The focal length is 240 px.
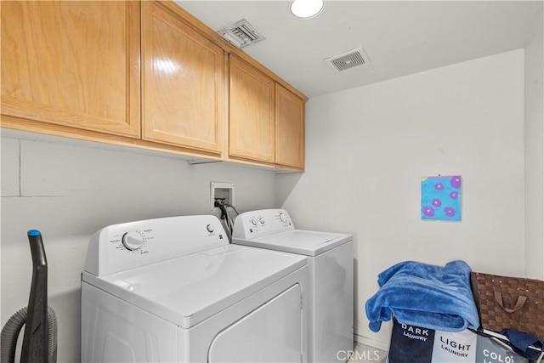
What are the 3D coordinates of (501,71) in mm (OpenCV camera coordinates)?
(1571, -749, 1673)

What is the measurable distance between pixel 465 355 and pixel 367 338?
38.2 inches

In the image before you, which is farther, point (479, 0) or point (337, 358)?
point (337, 358)

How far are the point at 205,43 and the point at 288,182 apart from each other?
5.05 ft

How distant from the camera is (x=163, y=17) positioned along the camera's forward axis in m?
1.20

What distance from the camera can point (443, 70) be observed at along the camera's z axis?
6.10ft

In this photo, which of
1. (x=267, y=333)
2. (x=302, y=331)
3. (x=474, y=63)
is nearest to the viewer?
(x=267, y=333)

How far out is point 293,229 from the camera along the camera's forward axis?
230 cm

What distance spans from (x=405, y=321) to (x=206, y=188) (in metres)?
1.52

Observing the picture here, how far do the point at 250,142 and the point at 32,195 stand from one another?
45.5 inches

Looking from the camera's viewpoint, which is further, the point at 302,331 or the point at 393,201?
the point at 393,201

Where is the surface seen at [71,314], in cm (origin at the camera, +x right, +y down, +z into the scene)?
(-96, 64, 117)

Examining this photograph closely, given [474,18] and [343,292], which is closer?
[474,18]

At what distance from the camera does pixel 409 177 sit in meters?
1.97

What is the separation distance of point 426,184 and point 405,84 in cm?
83

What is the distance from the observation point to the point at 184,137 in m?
1.29

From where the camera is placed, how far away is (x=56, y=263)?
44.7 inches

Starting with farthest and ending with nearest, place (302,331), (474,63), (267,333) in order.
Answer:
(474,63)
(302,331)
(267,333)

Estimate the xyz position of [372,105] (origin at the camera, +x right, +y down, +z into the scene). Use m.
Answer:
(0.88, -0.66, 2.14)

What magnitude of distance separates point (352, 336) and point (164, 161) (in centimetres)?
200

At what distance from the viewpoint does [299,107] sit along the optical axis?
2396mm

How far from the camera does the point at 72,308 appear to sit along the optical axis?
1.18m

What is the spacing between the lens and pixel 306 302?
4.53ft
